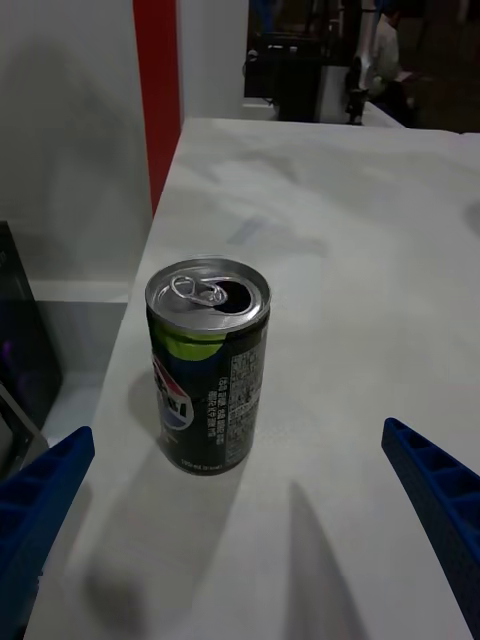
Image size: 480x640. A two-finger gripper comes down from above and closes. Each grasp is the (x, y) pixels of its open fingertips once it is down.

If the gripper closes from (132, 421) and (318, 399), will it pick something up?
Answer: No

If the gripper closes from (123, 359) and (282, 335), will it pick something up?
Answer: Yes

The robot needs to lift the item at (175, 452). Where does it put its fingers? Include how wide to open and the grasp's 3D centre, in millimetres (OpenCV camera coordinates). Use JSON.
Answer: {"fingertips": [[124, 339], [285, 347]], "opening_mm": 73, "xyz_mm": [-14, 10, 179]}

